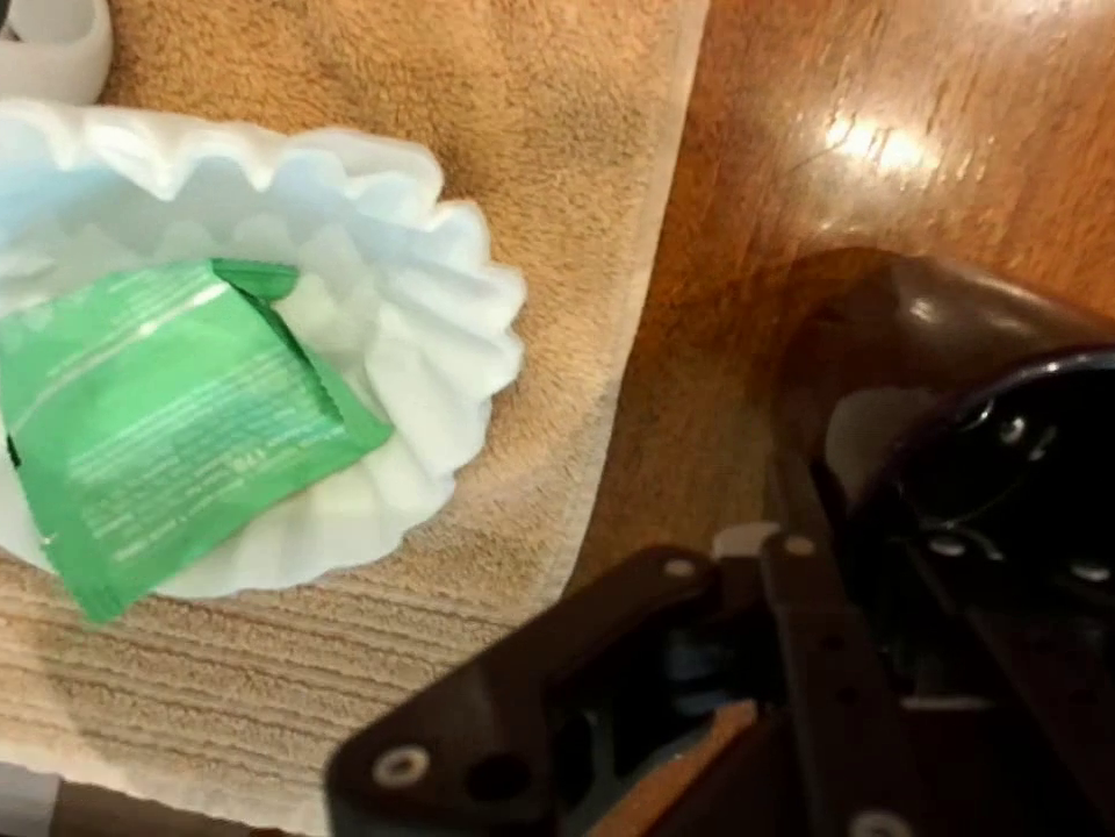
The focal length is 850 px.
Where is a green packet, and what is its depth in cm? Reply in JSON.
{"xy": [182, 407], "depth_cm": 22.2}
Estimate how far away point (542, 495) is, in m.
0.270
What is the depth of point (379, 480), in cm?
23.7
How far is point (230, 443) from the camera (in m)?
0.228
